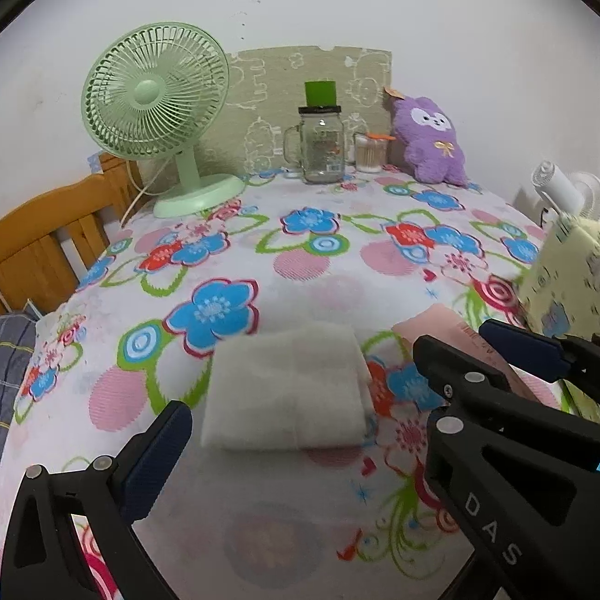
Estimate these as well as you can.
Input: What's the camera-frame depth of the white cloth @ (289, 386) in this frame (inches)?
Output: 5.7 in
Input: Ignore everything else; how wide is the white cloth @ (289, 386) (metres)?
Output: 0.089 m
